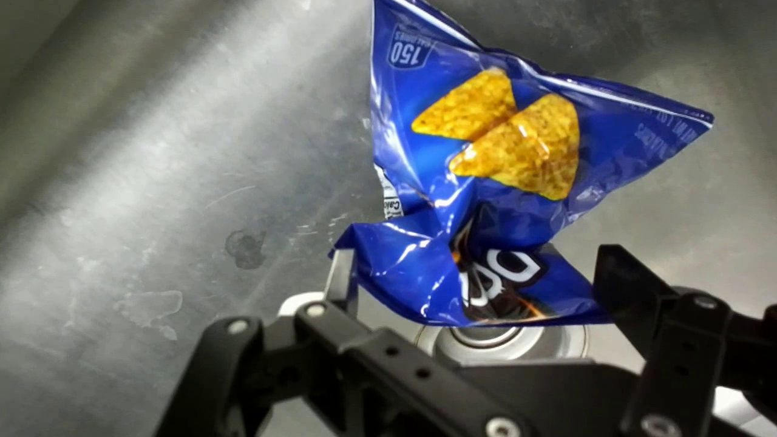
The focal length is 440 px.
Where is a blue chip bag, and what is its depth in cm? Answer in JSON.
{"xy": [511, 140], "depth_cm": 14.7}
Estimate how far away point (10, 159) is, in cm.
20.2
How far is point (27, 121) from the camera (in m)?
0.195
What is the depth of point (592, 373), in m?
0.090
